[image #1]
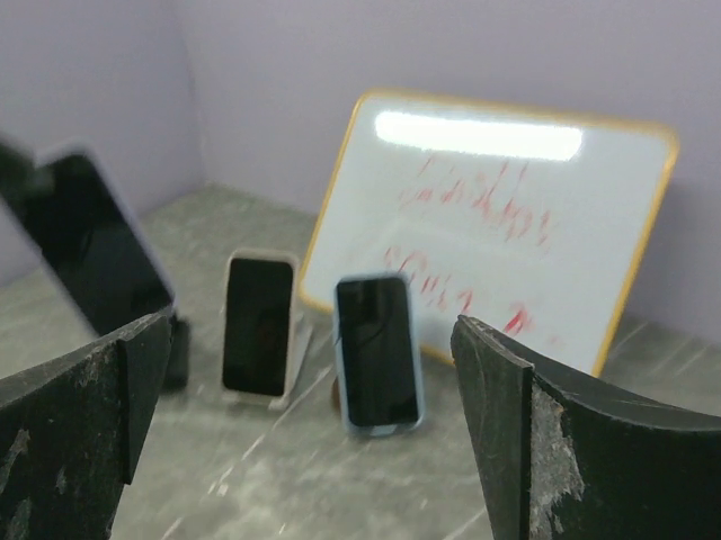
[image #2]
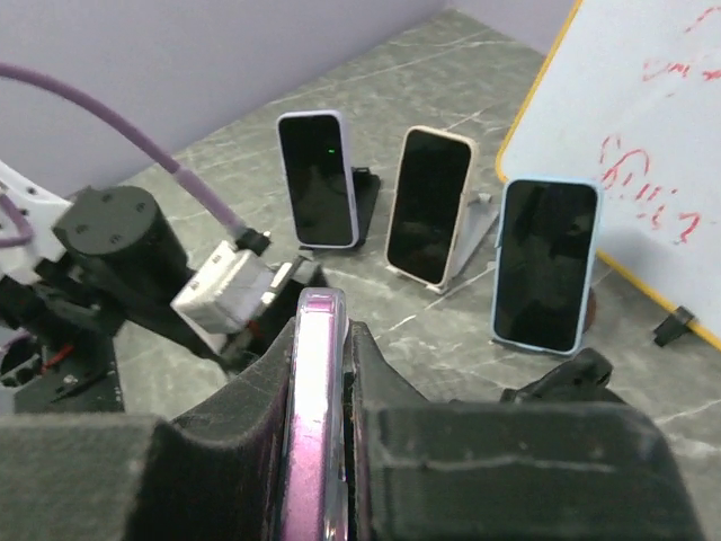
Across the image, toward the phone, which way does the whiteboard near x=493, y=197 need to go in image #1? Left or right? left
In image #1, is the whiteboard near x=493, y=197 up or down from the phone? up
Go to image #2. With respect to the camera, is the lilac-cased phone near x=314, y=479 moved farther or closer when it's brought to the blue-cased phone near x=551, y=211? farther
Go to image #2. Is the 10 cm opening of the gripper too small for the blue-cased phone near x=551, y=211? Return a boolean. false
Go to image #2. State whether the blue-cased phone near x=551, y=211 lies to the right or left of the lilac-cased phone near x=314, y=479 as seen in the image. right
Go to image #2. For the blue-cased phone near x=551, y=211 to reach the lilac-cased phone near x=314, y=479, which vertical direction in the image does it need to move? down
